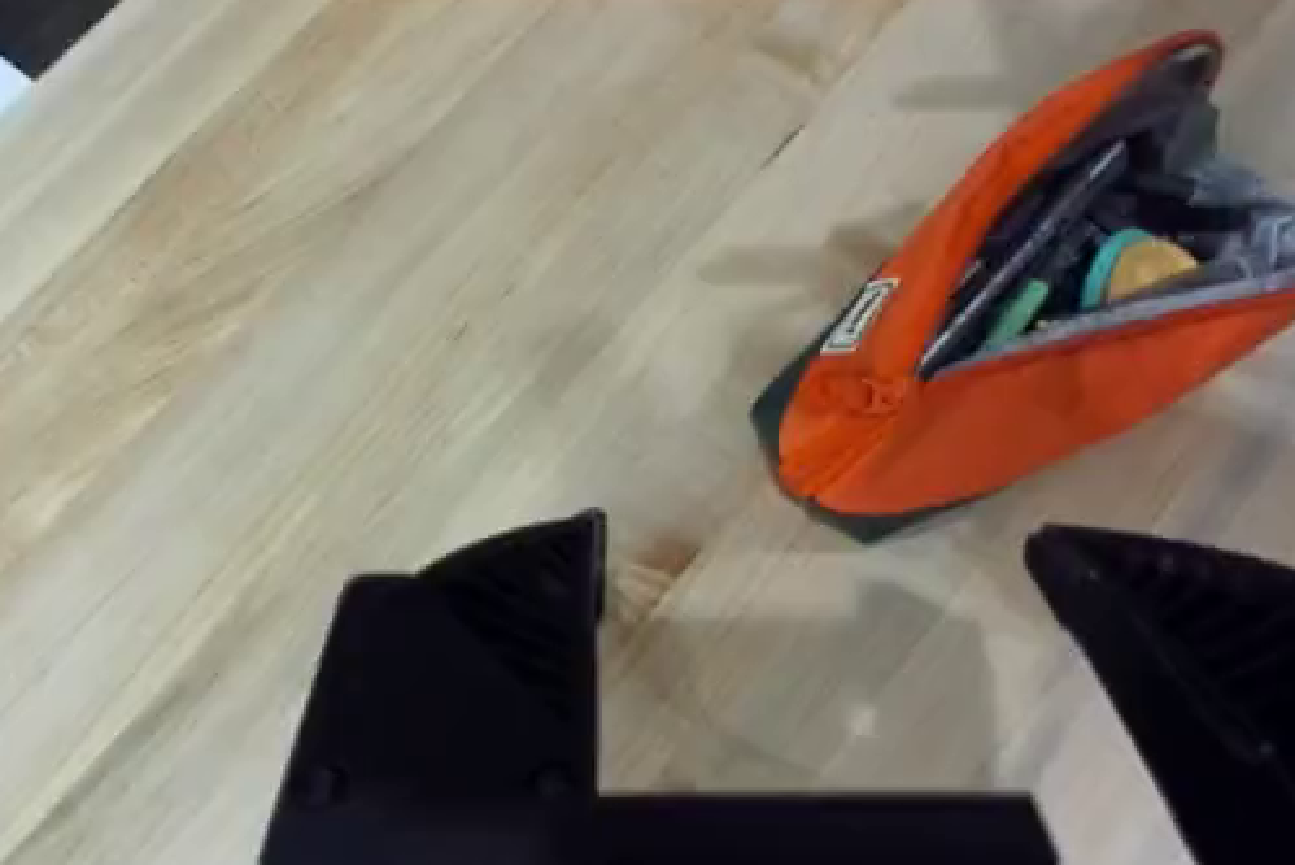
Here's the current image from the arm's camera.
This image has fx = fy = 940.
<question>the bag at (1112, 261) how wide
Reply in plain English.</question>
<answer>Width-wise, the bag at (1112, 261) comes in at 4.3 in.</answer>
